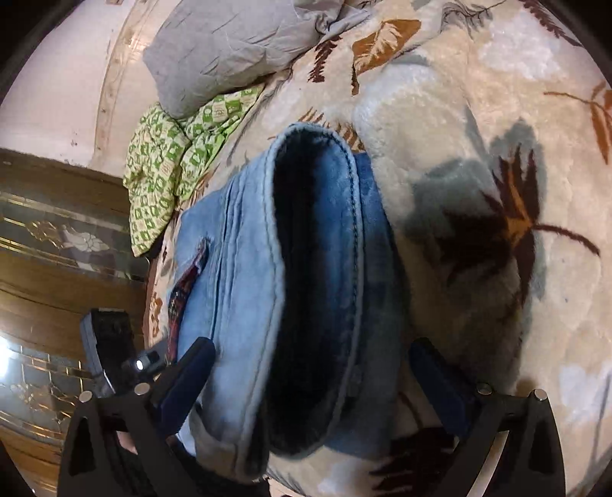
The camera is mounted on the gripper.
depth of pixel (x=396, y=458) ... 8.8 cm
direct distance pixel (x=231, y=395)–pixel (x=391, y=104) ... 13.2 cm
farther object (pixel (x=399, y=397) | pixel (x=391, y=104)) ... pixel (x=399, y=397)
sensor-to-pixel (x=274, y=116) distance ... 28.7 cm
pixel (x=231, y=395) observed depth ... 7.8 cm
